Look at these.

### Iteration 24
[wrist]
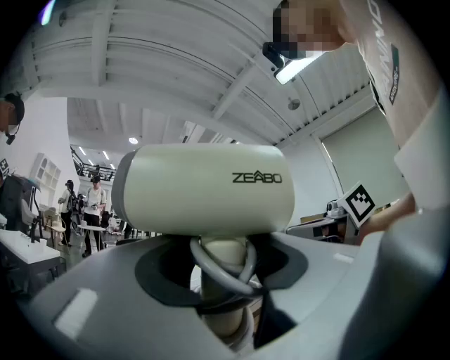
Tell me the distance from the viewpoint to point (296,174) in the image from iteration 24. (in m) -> 2.31 m
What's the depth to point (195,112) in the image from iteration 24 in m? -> 1.45 m

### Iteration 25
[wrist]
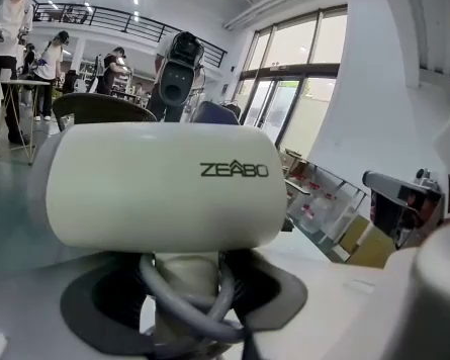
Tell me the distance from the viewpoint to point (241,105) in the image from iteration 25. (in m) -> 4.77 m
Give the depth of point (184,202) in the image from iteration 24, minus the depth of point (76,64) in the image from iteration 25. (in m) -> -2.61 m
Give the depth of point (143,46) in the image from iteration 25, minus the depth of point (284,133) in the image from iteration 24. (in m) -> 1.36 m
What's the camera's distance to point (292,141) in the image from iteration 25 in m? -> 3.30 m
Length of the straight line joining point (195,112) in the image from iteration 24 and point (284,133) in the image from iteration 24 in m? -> 2.15 m
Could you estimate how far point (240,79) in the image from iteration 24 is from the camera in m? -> 1.11 m
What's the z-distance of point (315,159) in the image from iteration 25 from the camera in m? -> 2.61 m
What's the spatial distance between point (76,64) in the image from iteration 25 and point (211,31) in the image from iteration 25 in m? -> 5.39 m
